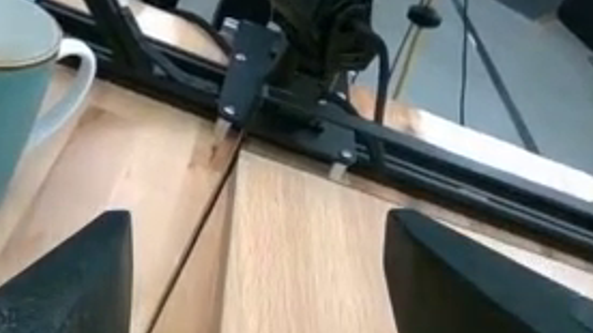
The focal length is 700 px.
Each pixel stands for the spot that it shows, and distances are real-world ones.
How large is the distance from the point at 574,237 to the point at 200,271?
376mm

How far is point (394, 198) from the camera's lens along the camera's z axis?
618 millimetres

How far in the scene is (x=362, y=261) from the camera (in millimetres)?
286

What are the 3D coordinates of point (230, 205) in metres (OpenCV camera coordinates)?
(-0.027, 0.016, 0.288)

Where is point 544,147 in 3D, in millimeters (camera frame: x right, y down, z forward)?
(1042, -89, 3162)

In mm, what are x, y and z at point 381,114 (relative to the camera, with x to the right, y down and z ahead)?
(78, -49, 680)

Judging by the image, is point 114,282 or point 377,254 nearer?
point 114,282

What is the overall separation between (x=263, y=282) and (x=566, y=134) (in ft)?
11.043

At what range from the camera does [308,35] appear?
1.861ft

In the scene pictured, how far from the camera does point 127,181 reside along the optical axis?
49.7 centimetres

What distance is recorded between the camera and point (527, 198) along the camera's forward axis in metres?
0.696

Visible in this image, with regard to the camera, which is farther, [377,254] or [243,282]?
[377,254]

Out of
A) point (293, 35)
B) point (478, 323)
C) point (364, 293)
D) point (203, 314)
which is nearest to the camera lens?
point (478, 323)

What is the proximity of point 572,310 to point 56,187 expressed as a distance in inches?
16.83

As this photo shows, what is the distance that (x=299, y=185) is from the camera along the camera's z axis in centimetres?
31.2

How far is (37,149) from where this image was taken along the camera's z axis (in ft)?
1.587

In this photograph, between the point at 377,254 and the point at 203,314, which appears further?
the point at 203,314

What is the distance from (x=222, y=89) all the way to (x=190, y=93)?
0.118 feet

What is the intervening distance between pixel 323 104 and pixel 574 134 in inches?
119.81

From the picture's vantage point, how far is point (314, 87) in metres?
0.613

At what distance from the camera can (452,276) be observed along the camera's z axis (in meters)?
0.089

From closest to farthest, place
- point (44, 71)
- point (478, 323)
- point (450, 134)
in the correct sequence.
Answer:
point (478, 323)
point (44, 71)
point (450, 134)

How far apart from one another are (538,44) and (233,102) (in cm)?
413.3
